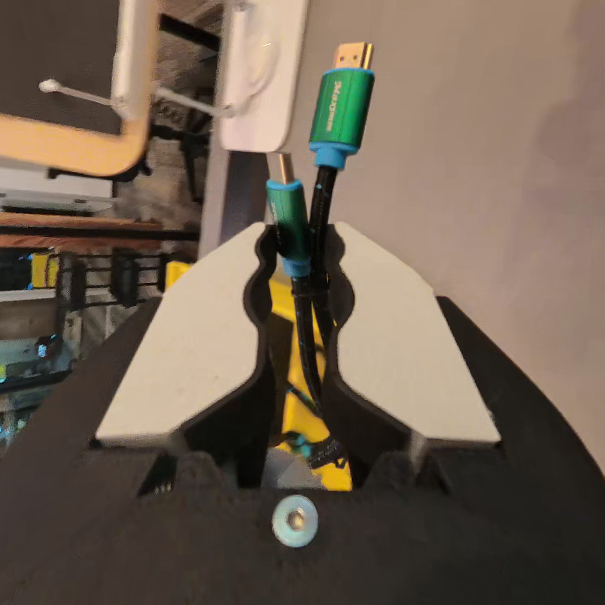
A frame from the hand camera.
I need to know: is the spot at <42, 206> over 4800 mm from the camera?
Nope
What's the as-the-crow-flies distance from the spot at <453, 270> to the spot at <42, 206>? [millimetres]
4393 mm
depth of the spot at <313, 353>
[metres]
0.153 m
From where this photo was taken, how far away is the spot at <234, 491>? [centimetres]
5.5 cm
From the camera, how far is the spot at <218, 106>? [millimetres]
552 mm
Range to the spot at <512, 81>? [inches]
9.6 in
